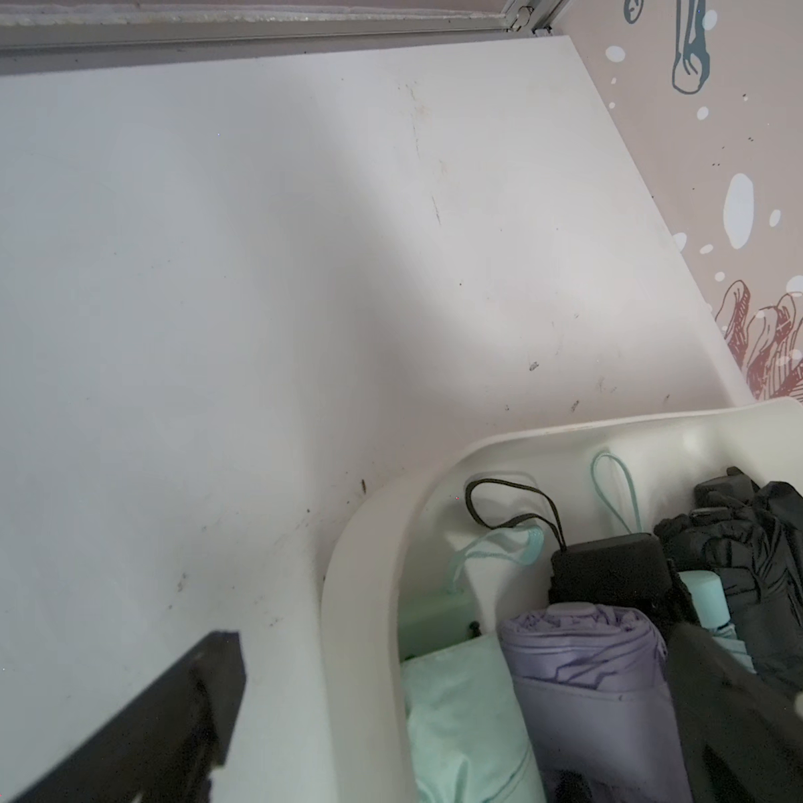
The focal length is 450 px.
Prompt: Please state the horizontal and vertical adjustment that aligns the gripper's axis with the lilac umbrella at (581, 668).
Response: Right: 2.0 inches, down: 3.5 inches.

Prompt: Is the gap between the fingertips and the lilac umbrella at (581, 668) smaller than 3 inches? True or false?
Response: False.

